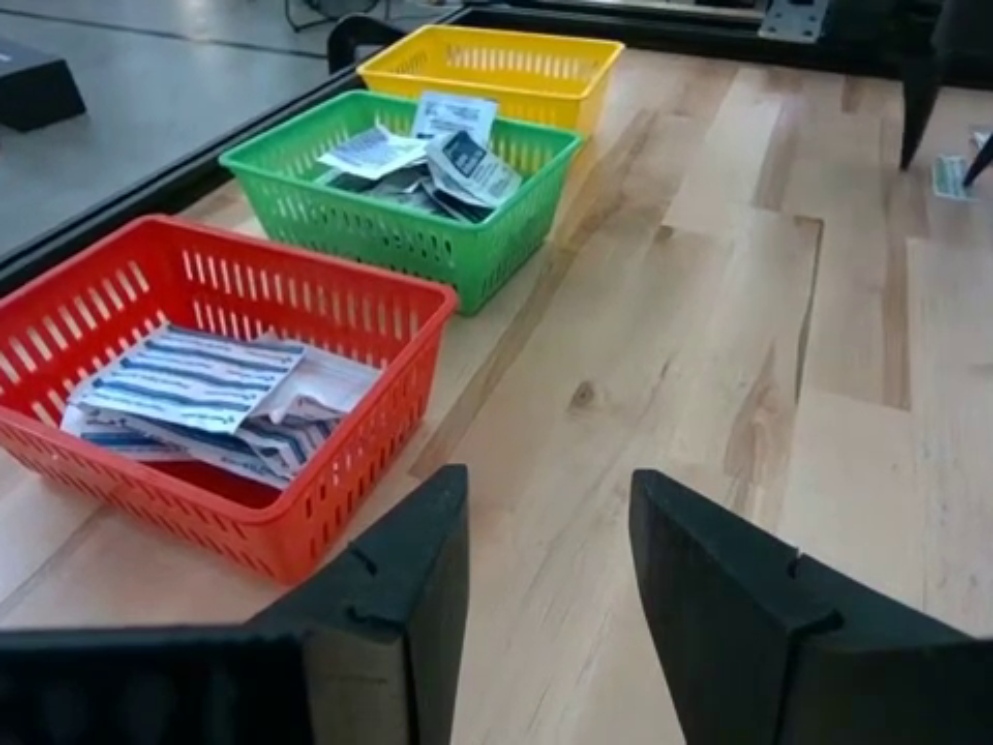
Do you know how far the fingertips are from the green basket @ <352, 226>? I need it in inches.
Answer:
10 inches
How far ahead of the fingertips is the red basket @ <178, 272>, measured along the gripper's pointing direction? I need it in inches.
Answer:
8 inches
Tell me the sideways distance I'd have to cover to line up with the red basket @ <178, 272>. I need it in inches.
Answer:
6 inches left
